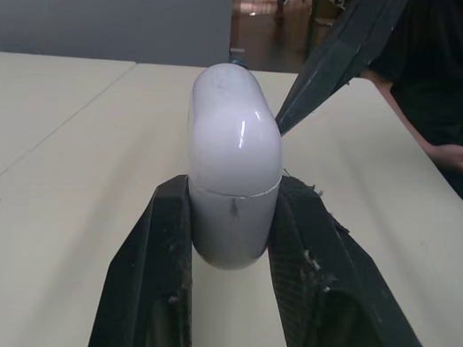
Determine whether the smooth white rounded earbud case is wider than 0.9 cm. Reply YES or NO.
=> YES.
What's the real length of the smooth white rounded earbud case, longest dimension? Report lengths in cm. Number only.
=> 5.1
